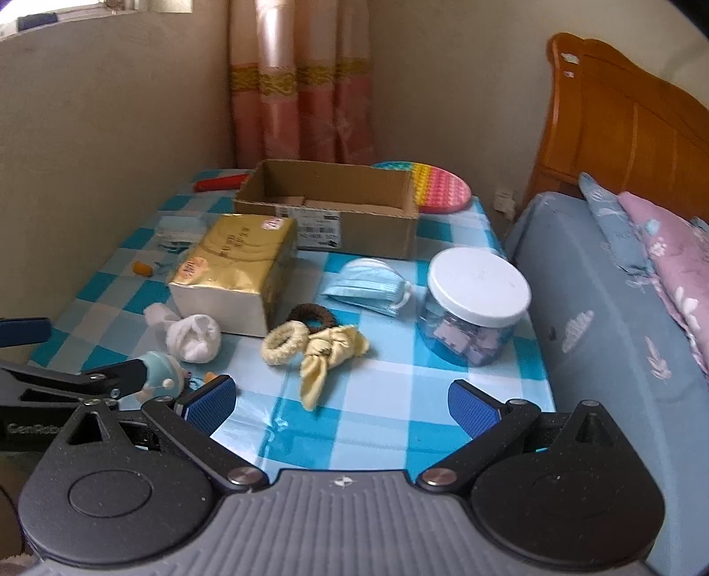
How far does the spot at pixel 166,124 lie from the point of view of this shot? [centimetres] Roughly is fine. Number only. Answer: 46
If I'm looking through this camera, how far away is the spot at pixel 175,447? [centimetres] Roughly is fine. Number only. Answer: 6
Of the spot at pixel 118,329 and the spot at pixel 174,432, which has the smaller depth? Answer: spot at pixel 174,432
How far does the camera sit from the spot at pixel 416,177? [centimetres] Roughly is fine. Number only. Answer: 59
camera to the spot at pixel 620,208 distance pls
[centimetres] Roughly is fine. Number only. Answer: 73
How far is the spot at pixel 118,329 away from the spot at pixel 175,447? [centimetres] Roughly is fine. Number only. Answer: 33
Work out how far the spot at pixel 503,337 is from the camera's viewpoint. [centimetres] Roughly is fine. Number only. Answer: 28
